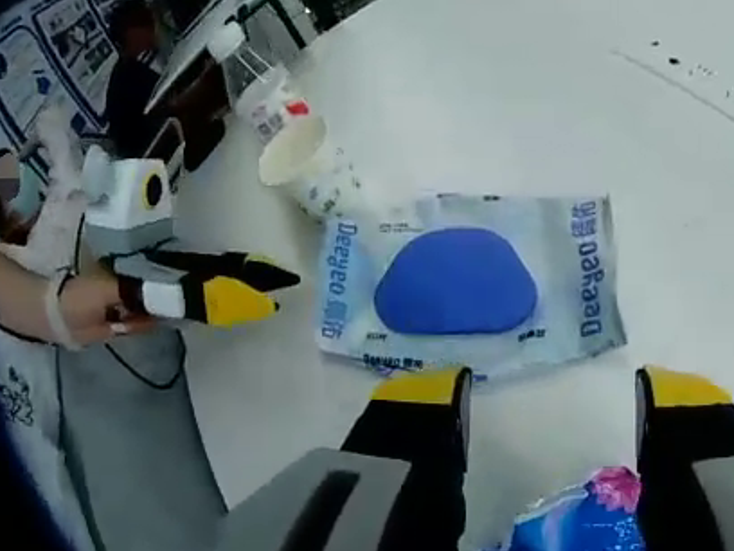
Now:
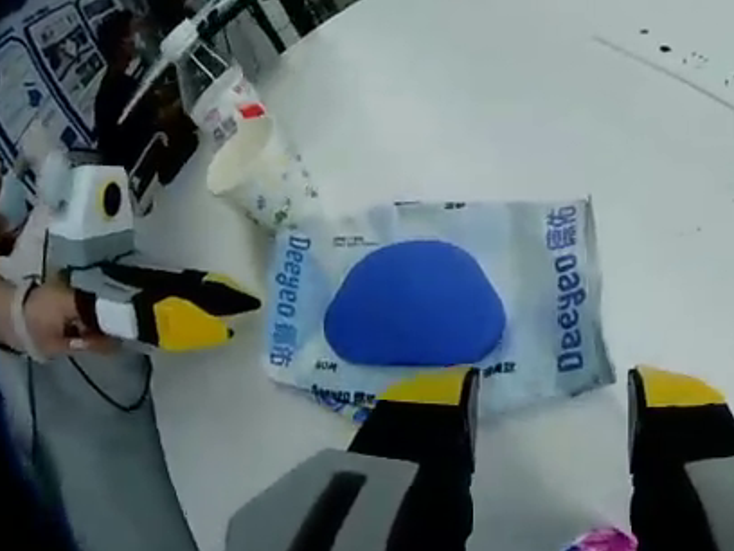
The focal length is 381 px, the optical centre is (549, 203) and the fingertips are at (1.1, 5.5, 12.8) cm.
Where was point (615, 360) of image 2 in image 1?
[627, 328]
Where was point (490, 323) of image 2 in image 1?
[523, 297]
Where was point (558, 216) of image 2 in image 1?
[580, 209]
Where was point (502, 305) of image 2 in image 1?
[534, 283]
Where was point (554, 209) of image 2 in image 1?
[577, 203]
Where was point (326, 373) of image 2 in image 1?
[376, 343]
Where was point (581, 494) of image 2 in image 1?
[600, 433]
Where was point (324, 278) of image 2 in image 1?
[372, 259]
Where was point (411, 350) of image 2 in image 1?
[455, 320]
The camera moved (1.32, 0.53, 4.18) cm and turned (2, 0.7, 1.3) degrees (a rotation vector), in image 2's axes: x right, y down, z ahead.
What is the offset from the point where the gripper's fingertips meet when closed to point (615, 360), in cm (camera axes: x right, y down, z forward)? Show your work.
Match in image 1: (627, 328)
Lens distortion: too large to triangulate
Depth by eye ≈ 17.3 cm
Right of the camera ≈ 3.2 cm
Down from the camera ≈ 7.7 cm
From the fingertips = (right, down, depth) − fingertips = (3.2, 7.7, 17.3) − (1.1, 5.5, 12.8) = (2.1, 2.2, 4.5) cm
Is that point where the fingertips would close? no
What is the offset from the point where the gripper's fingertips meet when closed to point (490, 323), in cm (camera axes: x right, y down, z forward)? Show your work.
Match in image 1: (523, 297)
Lens distortion: too large to triangulate
Depth by eye ≈ 18.2 cm
Right of the camera ≈ -2.9 cm
Down from the camera ≈ 6.0 cm
From the fingertips = (right, down, depth) − fingertips = (-2.9, 6.0, 18.2) − (1.1, 5.5, 12.8) = (-4.0, 0.5, 5.4) cm
Is that point where the fingertips would close? no
